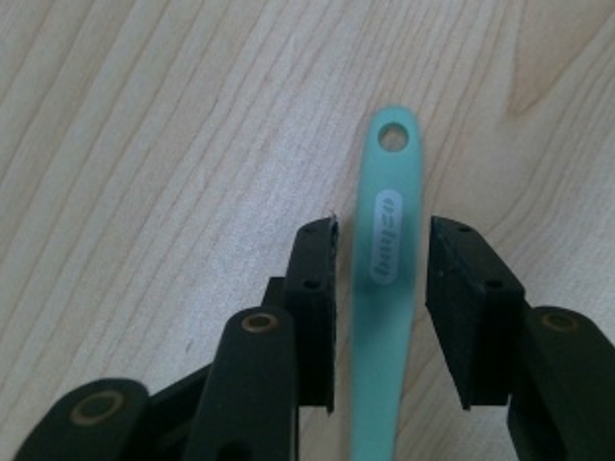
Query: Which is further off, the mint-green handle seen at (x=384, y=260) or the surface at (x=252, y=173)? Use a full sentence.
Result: Between the mint-green handle seen at (x=384, y=260) and the surface at (x=252, y=173), the greater distance from the camera belongs to the surface at (x=252, y=173).
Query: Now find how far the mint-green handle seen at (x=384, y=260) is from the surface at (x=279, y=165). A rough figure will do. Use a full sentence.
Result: Measured in 3D, the distance from the surface at (x=279, y=165) to the mint-green handle seen at (x=384, y=260) is 4 cm.
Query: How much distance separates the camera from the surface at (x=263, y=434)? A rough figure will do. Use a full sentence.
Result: The range from the camera to the surface at (x=263, y=434) is 5 cm.
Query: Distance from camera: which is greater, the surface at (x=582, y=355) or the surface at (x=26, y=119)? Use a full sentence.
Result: Comparing the surface at (x=26, y=119) and the surface at (x=582, y=355), the more distant object is the surface at (x=26, y=119).
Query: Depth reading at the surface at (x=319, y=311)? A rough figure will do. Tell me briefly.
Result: The depth of the surface at (x=319, y=311) is 7 cm.
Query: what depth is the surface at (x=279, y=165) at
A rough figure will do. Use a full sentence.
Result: The z-distance from the camera to the surface at (x=279, y=165) is 12 cm.
